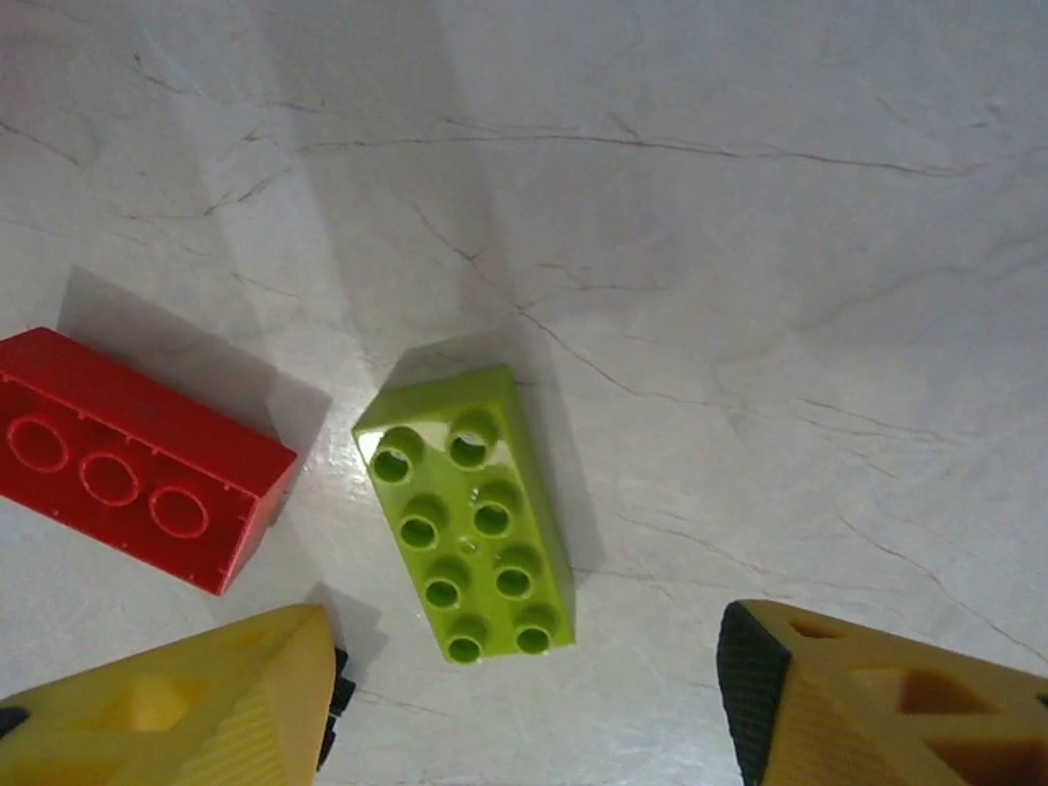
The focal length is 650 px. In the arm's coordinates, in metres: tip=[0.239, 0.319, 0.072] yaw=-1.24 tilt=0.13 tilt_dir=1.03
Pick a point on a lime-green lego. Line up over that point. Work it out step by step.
Lime-green lego: at (446, 446)
Where the gripper would land: (543, 483)
Offset right in the image ≈ -0.019 m
Offset up in the image ≈ 0.013 m
Image right, in the arm's axes = (cos(yaw), sin(yaw)) = (cos(-1.24), sin(-1.24)) = (0.325, -0.946)
Image up, in the arm's axes = (-sin(yaw), cos(yaw)) = (0.946, 0.325)
Move = offset right × image right + offset up × image up = -0.019 × (0.325, -0.946) + 0.013 × (0.946, 0.325) = (0.006, 0.022) m
Target = tip + move = (0.239, 0.319) + (0.006, 0.022) = (0.245, 0.341) m
Length of the move = √(0.006² + 0.022²) = 0.023 m
Lined up before the move (within 0.02 m)? 0.023 ≥ 0.02, so no
